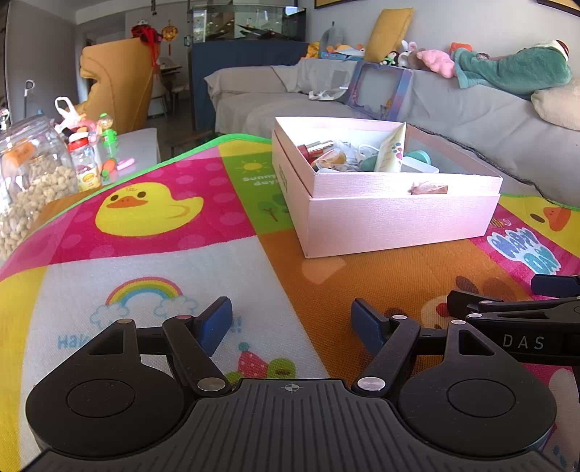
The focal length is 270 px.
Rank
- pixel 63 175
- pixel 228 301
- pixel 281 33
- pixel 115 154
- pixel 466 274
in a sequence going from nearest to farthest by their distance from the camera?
pixel 228 301
pixel 466 274
pixel 63 175
pixel 115 154
pixel 281 33

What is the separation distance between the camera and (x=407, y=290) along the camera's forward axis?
0.600 ft

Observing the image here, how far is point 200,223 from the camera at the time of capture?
247mm

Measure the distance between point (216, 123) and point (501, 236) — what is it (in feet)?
6.238

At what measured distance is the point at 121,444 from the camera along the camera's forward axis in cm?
3.5

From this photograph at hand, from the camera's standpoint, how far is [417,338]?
8.5 centimetres

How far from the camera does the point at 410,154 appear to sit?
11.03 inches

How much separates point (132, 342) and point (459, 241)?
27.1cm

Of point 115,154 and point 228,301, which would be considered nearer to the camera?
point 228,301

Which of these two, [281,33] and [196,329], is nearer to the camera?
[196,329]

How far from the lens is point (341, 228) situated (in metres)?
0.196

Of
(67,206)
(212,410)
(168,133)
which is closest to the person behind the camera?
(212,410)

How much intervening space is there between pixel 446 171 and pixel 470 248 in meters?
0.111

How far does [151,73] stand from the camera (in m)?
1.484

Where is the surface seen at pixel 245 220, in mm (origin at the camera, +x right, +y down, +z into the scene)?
(-42, -18, 250)

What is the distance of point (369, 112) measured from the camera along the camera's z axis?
3.833 feet

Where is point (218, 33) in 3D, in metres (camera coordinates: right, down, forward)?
(-0.614, -1.728, 1.735)

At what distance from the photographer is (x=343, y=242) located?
0.670ft

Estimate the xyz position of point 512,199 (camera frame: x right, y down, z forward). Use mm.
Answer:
(404, -73, 368)

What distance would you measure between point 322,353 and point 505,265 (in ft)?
0.671

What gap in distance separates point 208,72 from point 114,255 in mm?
2097

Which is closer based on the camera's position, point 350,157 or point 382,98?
point 350,157

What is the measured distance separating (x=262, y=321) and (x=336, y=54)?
71.65 inches
